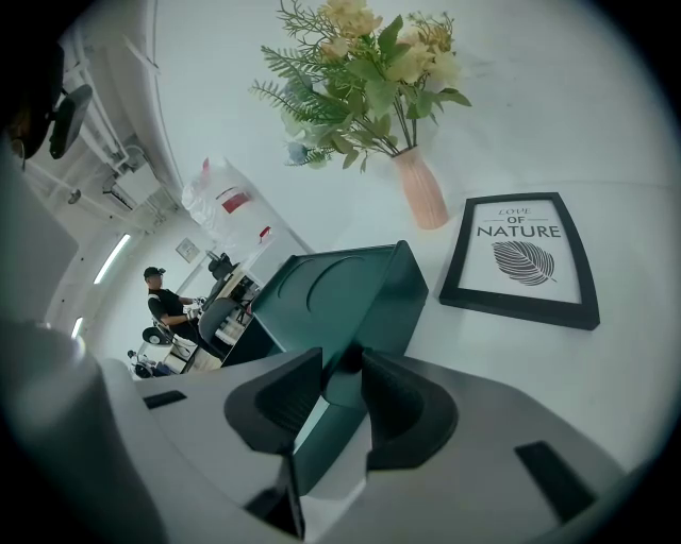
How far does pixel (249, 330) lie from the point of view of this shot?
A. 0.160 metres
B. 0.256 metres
B
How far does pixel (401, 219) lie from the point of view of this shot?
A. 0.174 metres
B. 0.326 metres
B
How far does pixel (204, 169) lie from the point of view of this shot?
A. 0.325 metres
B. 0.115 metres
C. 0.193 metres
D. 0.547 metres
D
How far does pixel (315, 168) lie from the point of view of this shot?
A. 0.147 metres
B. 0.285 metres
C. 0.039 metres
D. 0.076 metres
B
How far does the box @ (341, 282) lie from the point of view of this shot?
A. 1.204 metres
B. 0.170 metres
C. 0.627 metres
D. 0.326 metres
B
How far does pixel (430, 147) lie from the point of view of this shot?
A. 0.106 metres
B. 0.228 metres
B
